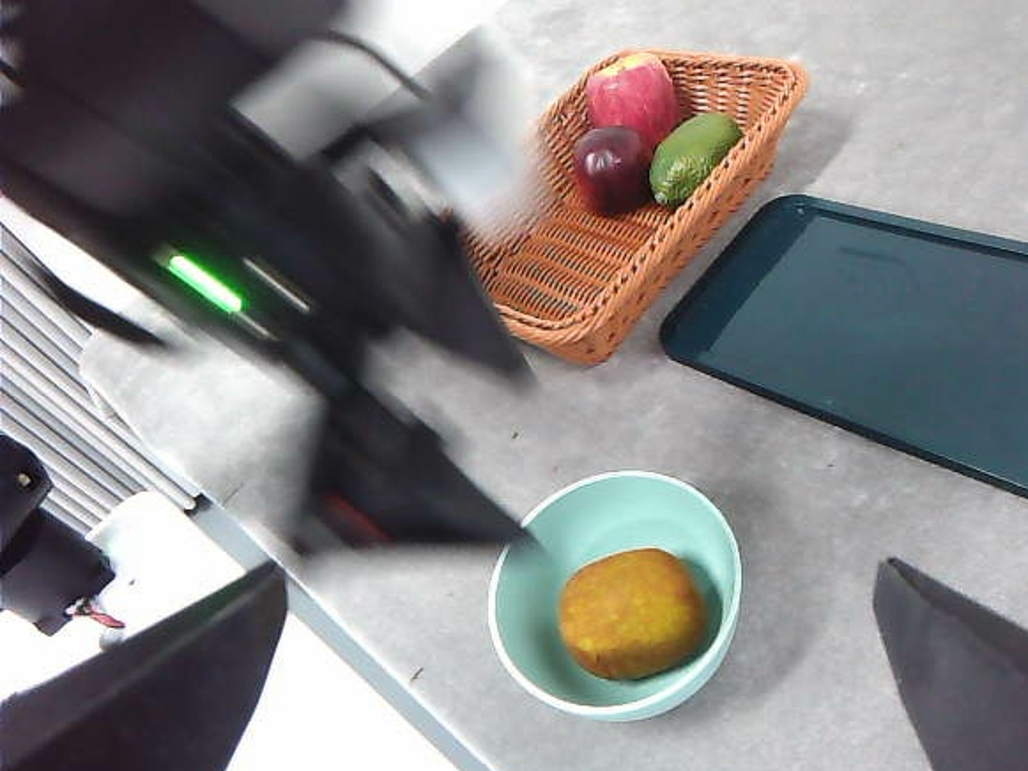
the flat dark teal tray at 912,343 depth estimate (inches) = 18.1
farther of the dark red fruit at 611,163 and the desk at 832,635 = dark red fruit
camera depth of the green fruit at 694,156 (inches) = 21.6
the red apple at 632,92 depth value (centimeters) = 59.8
